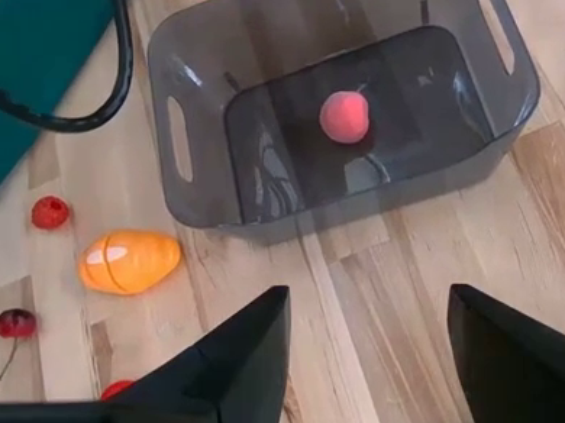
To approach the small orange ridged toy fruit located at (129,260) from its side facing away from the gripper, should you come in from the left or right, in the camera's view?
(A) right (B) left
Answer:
B
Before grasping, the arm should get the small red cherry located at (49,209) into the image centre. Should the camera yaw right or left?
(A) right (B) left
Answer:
B
